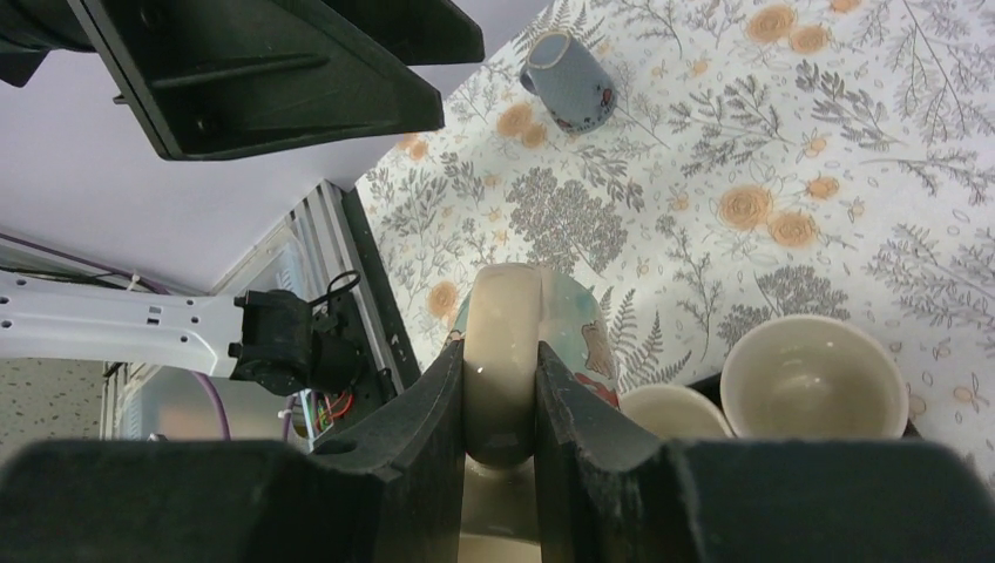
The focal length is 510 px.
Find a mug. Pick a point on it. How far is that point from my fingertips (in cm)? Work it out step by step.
Where the fingertips would meet: pixel (499, 349), depth ≈ 14.9 cm
Mug: pixel (564, 76), depth ≈ 46.1 cm
Ahead = object depth - fingertip depth = 46.1 - 14.9 = 31.2 cm
Right of the fingertips ≈ 5.8 cm
Down from the fingertips ≈ -21.0 cm
Straight-line distance = √(ahead² + right² + down²) = √(31.2² + 5.8² + (-21.0)²) = 38.1 cm
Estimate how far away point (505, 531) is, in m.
0.122
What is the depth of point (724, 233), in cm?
40.9
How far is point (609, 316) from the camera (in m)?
0.438
